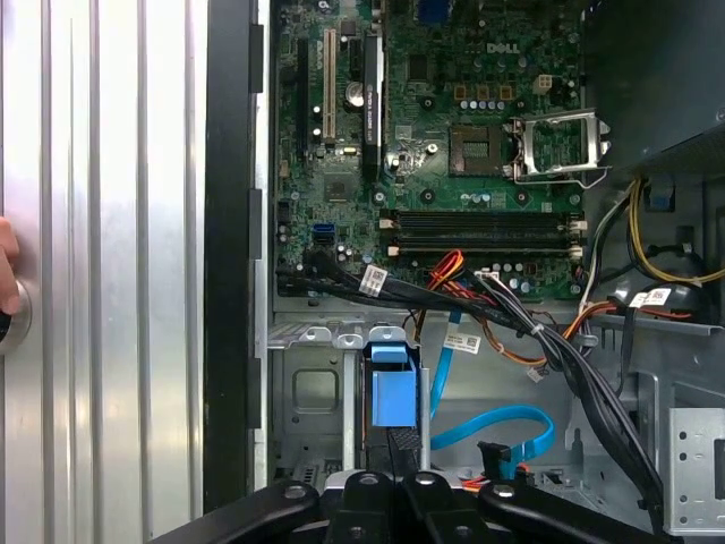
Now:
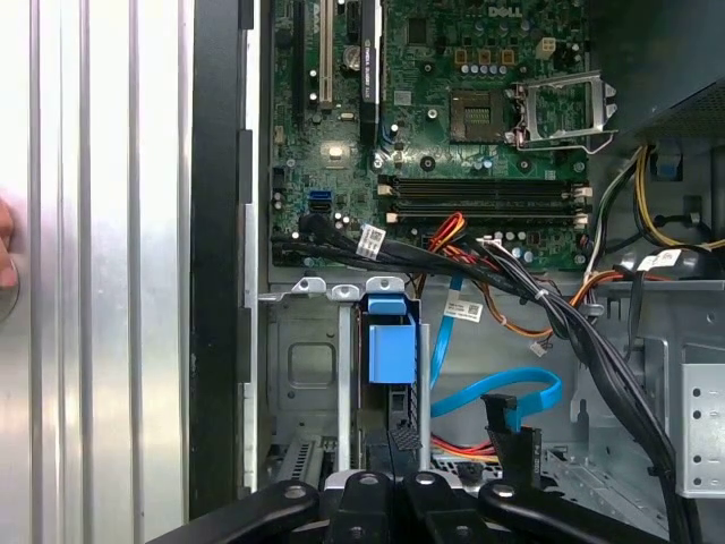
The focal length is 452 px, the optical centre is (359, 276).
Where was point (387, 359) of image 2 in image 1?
[390, 405]
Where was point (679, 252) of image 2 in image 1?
[669, 291]
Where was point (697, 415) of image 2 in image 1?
[683, 457]
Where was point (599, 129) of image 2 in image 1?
[594, 166]
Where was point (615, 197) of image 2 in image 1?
[610, 229]
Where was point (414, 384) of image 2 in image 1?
[414, 425]
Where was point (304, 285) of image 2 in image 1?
[310, 333]
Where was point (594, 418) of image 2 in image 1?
[588, 447]
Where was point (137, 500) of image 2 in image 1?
[146, 521]
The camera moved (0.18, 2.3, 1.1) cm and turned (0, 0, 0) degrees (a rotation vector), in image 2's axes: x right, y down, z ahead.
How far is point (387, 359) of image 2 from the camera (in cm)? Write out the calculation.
Match in image 1: (390, 405)
Lens distortion: small
Without the rotation = (390, 405) rotated by (0, 0, 0) degrees = (390, 405)
Disparity in y = 405 − 359 = 46 px
Pixels from centre = 405 − 276 = 129 px
Depth = (focal length × move down − pixels from centre × move ahead) ÷ disparity = (452 × 2.3 − 129 × 1.1) ÷ 46 = (1039.6 − 141.9) ÷ 46 = 897.7 ÷ 46 = 19.5 cm
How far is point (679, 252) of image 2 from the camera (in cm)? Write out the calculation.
Match in image 1: (669, 291)
Lens distortion: small
Without the rotation = (669, 291) rotated by (0, 0, 0) degrees = (669, 291)
Disparity in y = 291 − 252 = 39 px
Pixels from centre = 291 − 276 = 15 px
Depth = (focal length × move down − pixels from centre × move ahead) ÷ disparity = (452 × 2.3 − 15 × 1.1) ÷ 39 = (1039.6 − 16.5) ÷ 39 = 1023.1 ÷ 39 = 26.2 cm
